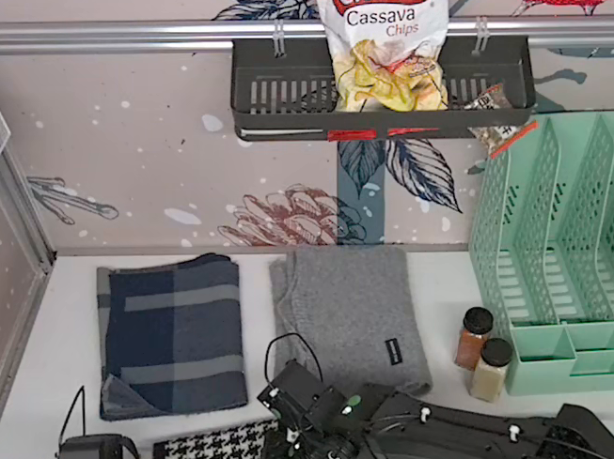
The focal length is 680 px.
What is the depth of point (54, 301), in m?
1.178
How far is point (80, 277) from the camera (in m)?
1.227
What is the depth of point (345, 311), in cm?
109.8
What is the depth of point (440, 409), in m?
0.650
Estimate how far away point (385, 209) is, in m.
1.238
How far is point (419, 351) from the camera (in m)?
1.044
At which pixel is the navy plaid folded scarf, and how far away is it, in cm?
(170, 332), 109.4 cm
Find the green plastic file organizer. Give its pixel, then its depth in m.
(587, 234), 1.113 m
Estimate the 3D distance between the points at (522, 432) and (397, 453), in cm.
13.4
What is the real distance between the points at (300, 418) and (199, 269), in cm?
52.9
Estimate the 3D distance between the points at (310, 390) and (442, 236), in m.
0.606
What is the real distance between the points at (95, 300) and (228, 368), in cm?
28.0
